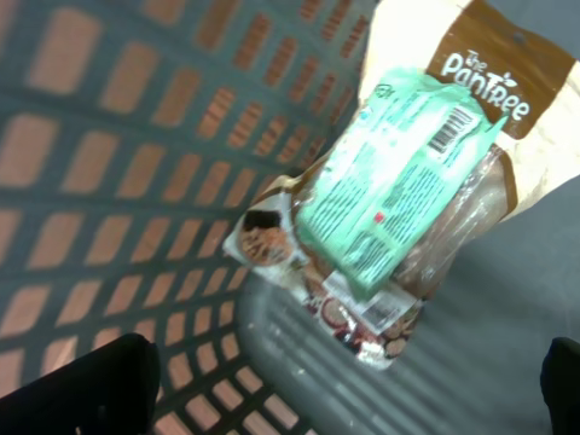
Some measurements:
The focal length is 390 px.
The side-to-side move that centers the gripper on the snack packet @ x=531, y=85 is 4.0 inches to the right.
The gripper, to aim squarely at the snack packet @ x=531, y=85, must move in the image up.
